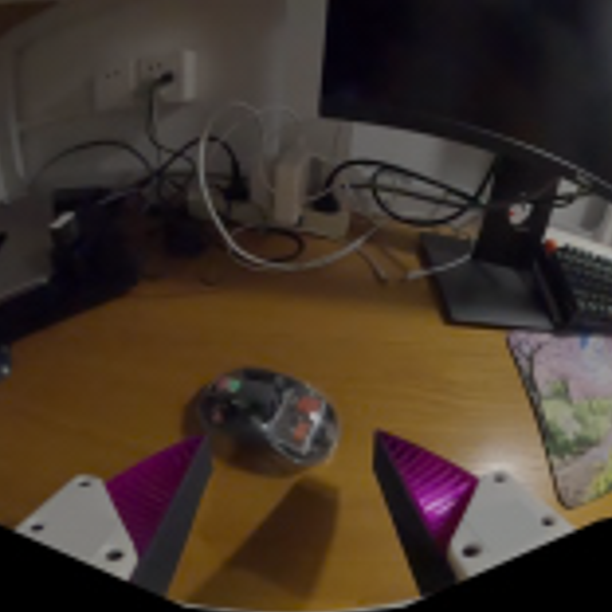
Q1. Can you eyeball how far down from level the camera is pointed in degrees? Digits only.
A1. 40

